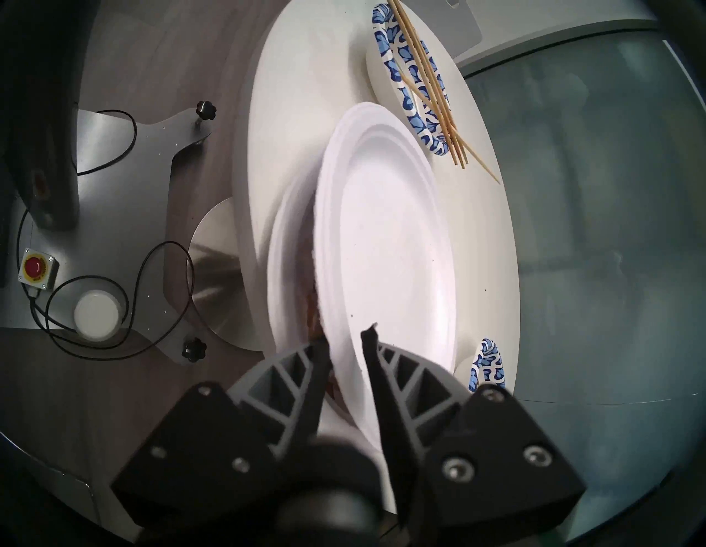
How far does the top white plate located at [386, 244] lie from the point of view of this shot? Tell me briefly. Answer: The depth is 0.228 m.
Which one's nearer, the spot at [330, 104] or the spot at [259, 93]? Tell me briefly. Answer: The spot at [259, 93] is in front.
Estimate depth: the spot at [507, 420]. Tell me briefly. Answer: Looks like 0.062 m.
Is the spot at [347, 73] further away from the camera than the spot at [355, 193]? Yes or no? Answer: Yes.
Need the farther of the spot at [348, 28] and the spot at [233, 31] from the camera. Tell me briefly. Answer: The spot at [233, 31] is further away.
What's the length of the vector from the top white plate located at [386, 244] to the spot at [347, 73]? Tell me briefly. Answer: 0.175 m
